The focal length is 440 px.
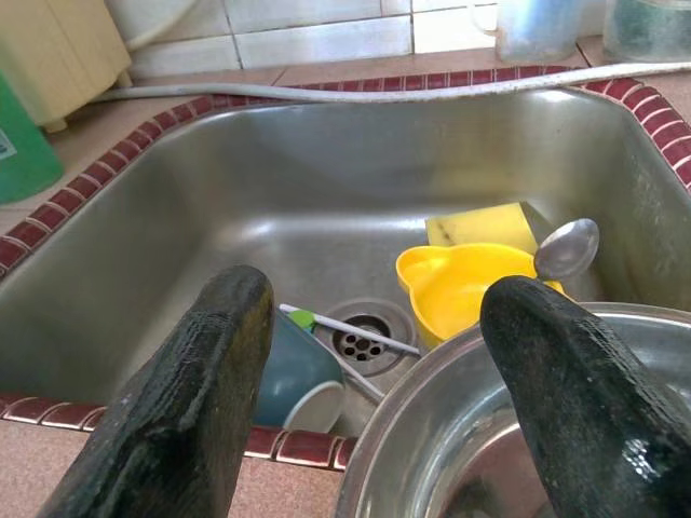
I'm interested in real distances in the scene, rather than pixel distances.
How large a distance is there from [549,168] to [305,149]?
0.750 feet

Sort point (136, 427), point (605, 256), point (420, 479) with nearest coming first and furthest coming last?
point (136, 427) < point (420, 479) < point (605, 256)

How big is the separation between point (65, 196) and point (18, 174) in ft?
0.11

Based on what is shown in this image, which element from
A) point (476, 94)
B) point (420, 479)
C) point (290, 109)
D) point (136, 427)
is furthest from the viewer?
point (290, 109)

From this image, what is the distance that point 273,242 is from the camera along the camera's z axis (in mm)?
484

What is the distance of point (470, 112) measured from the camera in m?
0.38

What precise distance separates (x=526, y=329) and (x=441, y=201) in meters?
0.37

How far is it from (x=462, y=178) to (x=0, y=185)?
1.233 feet

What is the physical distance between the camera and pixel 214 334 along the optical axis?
2.80 inches

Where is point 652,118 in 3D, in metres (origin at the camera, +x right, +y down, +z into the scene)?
(0.201, -0.091, 0.282)

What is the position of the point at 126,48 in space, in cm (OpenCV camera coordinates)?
(-24.3, -23.2, 48.1)

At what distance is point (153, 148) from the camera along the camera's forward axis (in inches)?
15.51

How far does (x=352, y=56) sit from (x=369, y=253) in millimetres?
206

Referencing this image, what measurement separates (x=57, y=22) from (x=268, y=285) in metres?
0.42

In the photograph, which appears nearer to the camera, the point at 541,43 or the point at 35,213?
the point at 35,213

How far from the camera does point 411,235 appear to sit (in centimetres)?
45.5

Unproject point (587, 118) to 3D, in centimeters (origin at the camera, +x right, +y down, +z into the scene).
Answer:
(18.9, -10.9, 33.8)

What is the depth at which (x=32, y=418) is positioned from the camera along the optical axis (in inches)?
6.81

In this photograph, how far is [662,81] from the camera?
31.0cm

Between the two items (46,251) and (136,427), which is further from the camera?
(46,251)

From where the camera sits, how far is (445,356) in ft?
0.42

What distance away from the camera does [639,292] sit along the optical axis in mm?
272

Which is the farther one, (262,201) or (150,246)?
(262,201)
